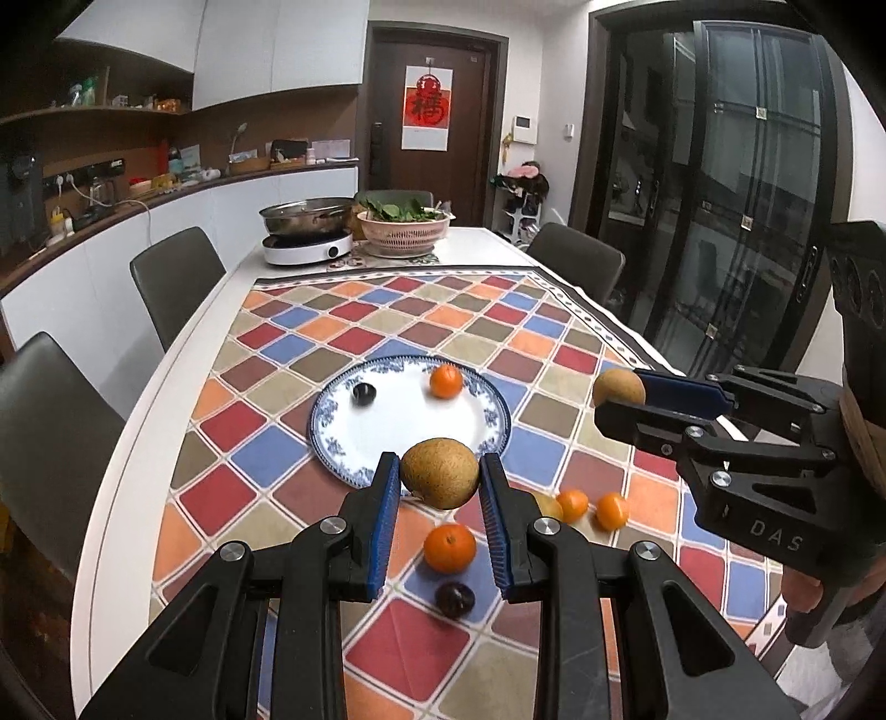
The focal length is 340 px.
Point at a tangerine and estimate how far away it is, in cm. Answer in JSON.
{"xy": [446, 381], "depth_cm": 39.0}
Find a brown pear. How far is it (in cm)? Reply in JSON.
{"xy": [441, 472], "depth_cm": 10.6}
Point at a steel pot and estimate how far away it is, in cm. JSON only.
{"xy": [308, 233], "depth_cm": 73.6}
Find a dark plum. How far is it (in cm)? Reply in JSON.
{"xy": [364, 394], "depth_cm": 37.7}
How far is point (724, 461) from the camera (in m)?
0.082
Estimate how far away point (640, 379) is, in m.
0.149
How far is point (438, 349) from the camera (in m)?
0.496
